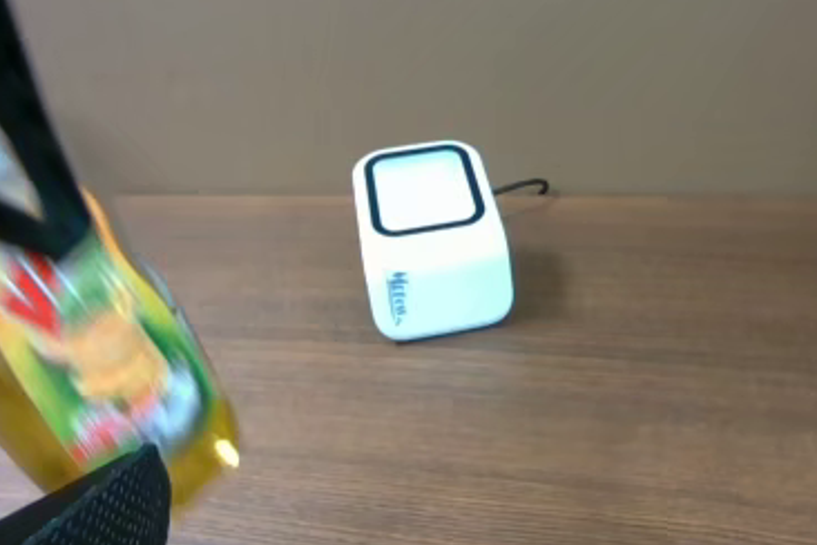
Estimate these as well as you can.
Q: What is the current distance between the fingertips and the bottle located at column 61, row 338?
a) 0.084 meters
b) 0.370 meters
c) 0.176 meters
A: c) 0.176 meters
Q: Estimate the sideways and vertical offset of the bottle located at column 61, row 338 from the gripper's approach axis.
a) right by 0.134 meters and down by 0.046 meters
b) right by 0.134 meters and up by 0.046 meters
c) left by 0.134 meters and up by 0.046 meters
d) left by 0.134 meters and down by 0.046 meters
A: d) left by 0.134 meters and down by 0.046 meters
